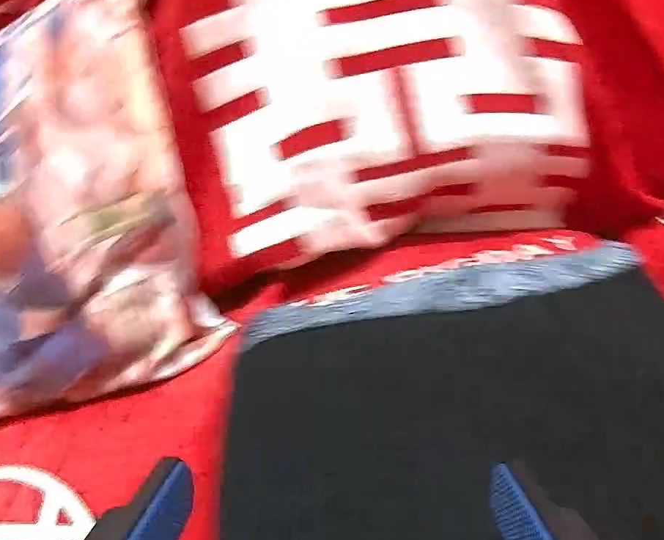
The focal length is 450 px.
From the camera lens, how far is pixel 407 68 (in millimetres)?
374

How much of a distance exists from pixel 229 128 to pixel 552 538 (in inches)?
15.19

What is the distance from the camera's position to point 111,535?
7.1 cm

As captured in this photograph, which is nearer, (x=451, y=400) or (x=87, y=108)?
(x=451, y=400)

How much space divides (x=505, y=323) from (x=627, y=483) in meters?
0.104

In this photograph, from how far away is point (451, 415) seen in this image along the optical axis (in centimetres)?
18.6

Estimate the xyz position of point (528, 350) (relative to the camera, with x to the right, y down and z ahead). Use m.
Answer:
(0.097, 0.037, 0.206)

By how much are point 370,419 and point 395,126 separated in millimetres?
276

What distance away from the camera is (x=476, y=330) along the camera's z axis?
0.733 feet

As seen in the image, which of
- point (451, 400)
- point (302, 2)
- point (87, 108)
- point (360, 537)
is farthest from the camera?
point (302, 2)

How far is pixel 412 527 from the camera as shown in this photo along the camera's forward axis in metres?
0.148

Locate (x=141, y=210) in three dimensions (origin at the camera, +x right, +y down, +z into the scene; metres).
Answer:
(-0.143, -0.049, 0.320)

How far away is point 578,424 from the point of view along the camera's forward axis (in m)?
0.169

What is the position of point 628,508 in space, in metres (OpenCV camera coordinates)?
(0.119, 0.090, 0.133)

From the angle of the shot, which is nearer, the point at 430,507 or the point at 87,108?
the point at 430,507

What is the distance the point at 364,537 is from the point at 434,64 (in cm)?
37.2

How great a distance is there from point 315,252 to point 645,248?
356 mm

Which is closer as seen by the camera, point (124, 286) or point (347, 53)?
point (124, 286)

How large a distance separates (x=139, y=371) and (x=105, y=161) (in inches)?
6.58

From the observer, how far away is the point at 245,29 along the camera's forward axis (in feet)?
1.186

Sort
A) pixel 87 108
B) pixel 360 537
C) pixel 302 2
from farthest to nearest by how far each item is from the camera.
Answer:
1. pixel 302 2
2. pixel 87 108
3. pixel 360 537

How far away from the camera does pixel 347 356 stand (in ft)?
0.744

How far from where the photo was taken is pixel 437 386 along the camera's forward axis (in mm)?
200
